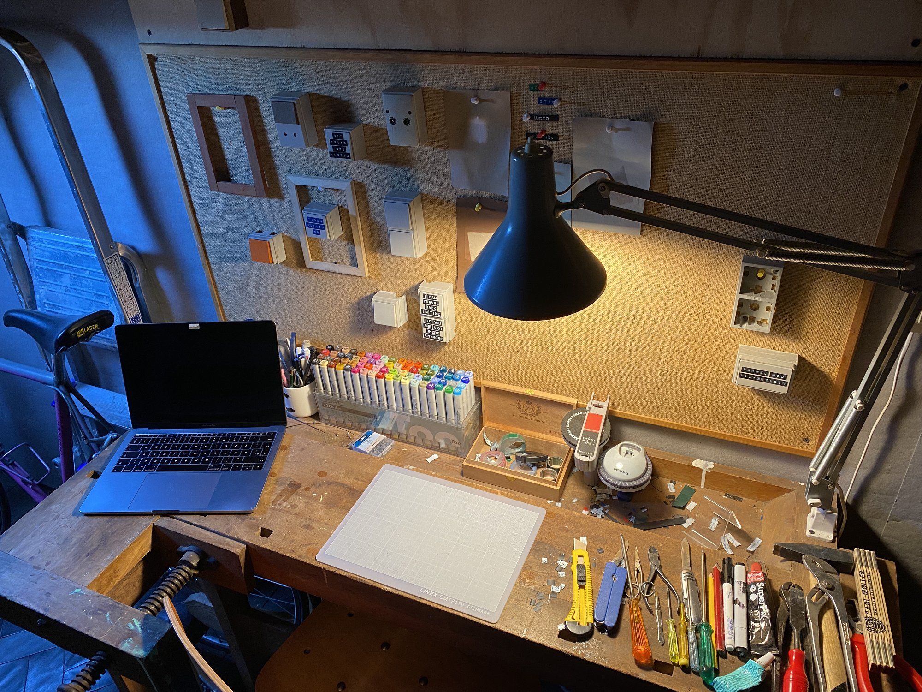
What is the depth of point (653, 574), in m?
1.220
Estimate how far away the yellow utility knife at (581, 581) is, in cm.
118.8
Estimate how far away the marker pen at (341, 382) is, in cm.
165.6
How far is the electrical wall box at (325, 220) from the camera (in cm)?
153.0
